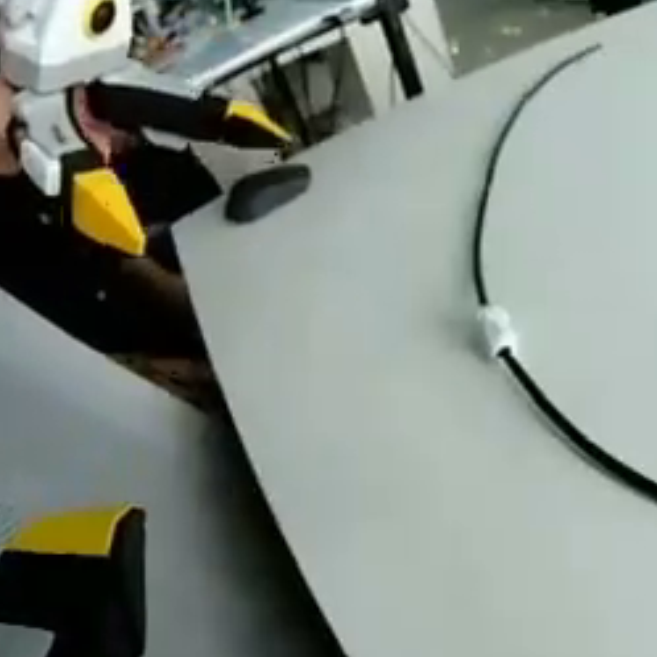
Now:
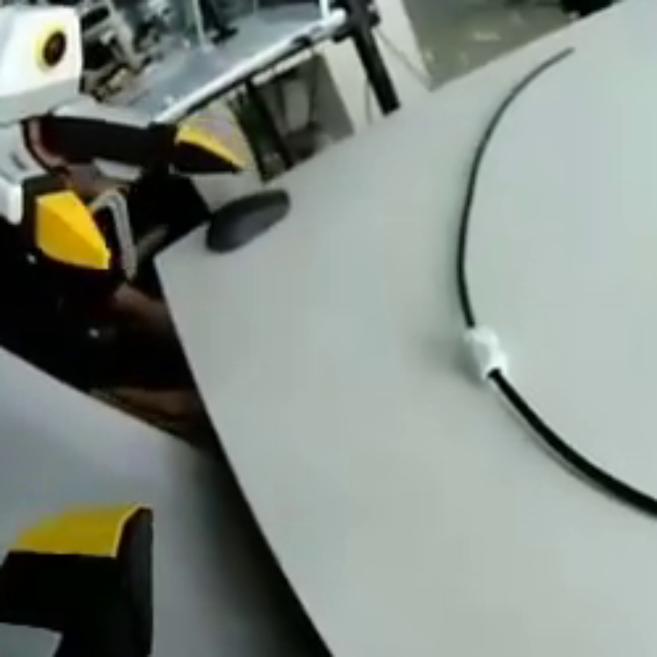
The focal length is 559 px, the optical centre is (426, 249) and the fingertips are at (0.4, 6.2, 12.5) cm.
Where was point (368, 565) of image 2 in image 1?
[374, 543]
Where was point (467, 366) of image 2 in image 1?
[478, 344]
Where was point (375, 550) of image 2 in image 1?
[382, 526]
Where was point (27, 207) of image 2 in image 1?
[64, 182]
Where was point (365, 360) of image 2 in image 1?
[378, 335]
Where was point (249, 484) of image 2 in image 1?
[257, 462]
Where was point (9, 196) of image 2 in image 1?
[46, 170]
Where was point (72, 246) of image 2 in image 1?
[104, 225]
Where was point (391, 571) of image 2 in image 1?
[397, 549]
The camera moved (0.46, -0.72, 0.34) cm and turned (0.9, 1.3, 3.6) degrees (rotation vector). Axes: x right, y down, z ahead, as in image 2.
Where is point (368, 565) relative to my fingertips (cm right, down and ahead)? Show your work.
In image 1: (374, 543)
Lens distortion: too large to triangulate
Depth ≈ 23.3 cm
Right of the camera ≈ -2.8 cm
Down from the camera ≈ 14.9 cm
From the fingertips = (right, down, depth) − fingertips = (-2.8, 14.9, 23.3) − (0.4, 6.2, 12.5) = (-3.2, 8.7, 10.8) cm
Would closing now pinch that exact spot? no
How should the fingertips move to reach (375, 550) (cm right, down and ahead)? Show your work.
In image 1: (382, 526)
Lens distortion: too large to triangulate
Depth ≈ 24.0 cm
Right of the camera ≈ -2.4 cm
Down from the camera ≈ 14.4 cm
From the fingertips = (right, down, depth) − fingertips = (-2.4, 14.4, 24.0) − (0.4, 6.2, 12.5) = (-2.8, 8.2, 11.5) cm
Would closing now pinch that exact spot? no
